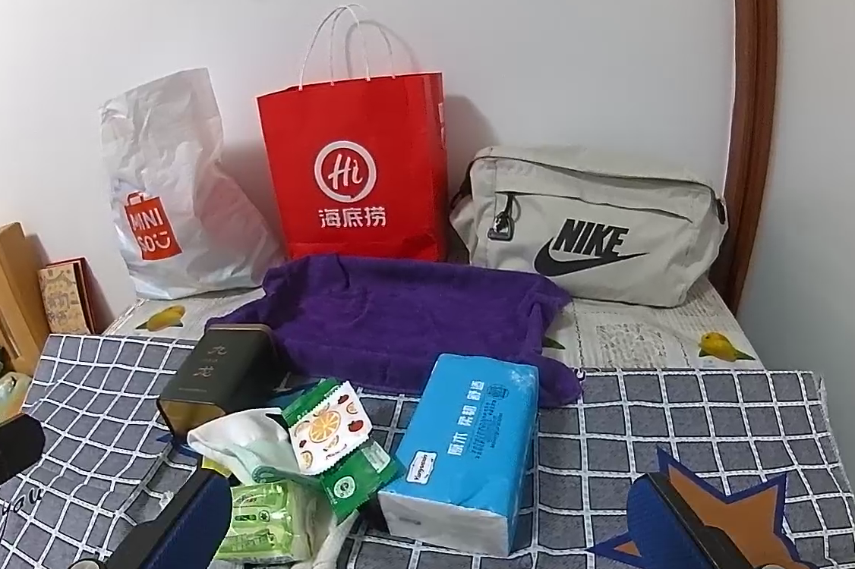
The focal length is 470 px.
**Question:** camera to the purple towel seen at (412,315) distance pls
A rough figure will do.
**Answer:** About 56 centimetres from the camera.

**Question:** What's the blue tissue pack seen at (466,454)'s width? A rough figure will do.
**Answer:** 10 centimetres, roughly.

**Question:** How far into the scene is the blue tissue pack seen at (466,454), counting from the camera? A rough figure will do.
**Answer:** Approximately 31 centimetres.

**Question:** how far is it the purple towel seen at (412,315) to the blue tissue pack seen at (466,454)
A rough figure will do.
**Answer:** About 27 centimetres apart.

